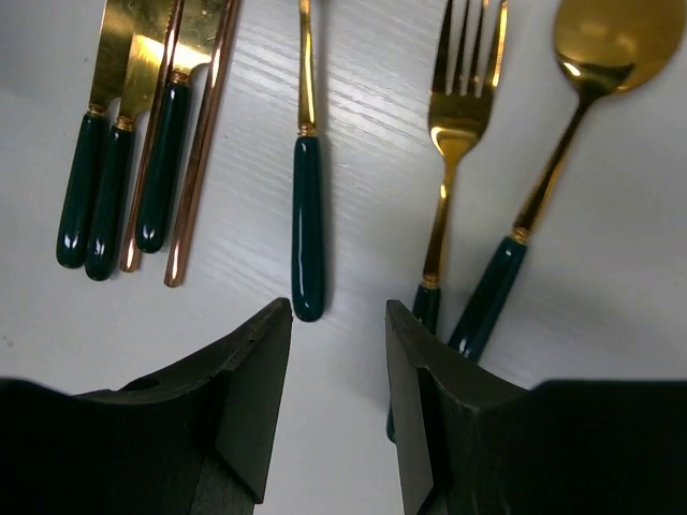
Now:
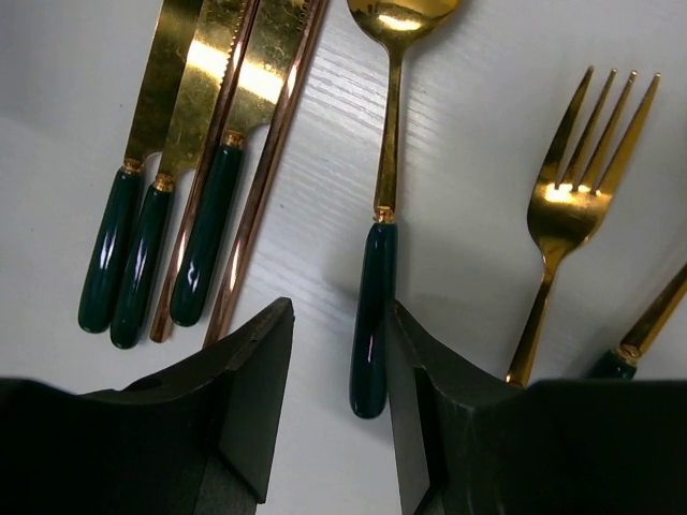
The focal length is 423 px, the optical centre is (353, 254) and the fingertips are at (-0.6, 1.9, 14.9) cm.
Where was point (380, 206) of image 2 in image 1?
[303, 122]
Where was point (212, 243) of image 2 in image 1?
[168, 175]
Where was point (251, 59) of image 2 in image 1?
[190, 7]
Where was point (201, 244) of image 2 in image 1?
[157, 174]
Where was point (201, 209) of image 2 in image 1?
[156, 143]
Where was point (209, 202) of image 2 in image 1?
[162, 135]
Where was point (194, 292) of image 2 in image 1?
[155, 219]
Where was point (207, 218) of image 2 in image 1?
[161, 150]
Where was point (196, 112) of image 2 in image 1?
[148, 57]
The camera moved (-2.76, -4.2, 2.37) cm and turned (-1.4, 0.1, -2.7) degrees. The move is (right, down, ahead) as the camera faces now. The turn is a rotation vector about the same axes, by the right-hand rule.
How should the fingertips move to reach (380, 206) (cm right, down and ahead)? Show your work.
In image 1: (303, 122)
Lens distortion: small
With the camera's turn undone = (303, 122) rotated by (1.4, -0.1, 2.7) degrees = (308, 108)
Shift in y = 108 - 206 = -98 px
Pixels from centre = 108 - 254 = -146 px
Depth = (focal length · move down - pixels from centre · move ahead) / shift = (423 · (-4.2) - (-146) · 2.37) / (-98) = (-1776.6 - (-346.02)) / (-98) = -1430.58 / (-98) = 14.6 cm
Right of the camera = (x - centre x) · depth / focal length = (380 - 353) · 14.6 / 423 = 0.9 cm
Down from the camera = (y - centre y) · depth / focal length = (206 - 254) · 14.6 / 423 = -1.7 cm
From the fingertips = (right, down, depth) - fingertips = (0.9, -1.7, 14.6) - (-0.6, 1.9, 14.9) = (1.5, -3.6, -0.3) cm
Would the fingertips close on that exact spot? no
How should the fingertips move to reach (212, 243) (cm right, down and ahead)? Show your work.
In image 1: (168, 175)
Lens distortion: small
With the camera's turn undone = (168, 175) rotated by (1.4, -0.1, 2.7) degrees = (170, 155)
Shift in y = 155 - 243 = -88 px
Pixels from centre = 155 - 254 = -99 px
Depth = (focal length · move down - pixels from centre · move ahead) / shift = (423 · (-4.2) - (-99) · 2.37) / (-88) = (-1776.6 - (-234.63)) / (-88) = -1541.97 / (-88) = 17.5 cm
Right of the camera = (x - centre x) · depth / focal length = (212 - 353) · 17.5 / 423 = -5.8 cm
Down from the camera = (y - centre y) · depth / focal length = (243 - 254) · 17.5 / 423 = -0.5 cm
From the fingertips = (right, down, depth) - fingertips = (-5.8, -0.5, 17.5) - (-0.6, 1.9, 14.9) = (-5.2, -2.4, 2.6) cm
Would the fingertips close on that exact spot? no
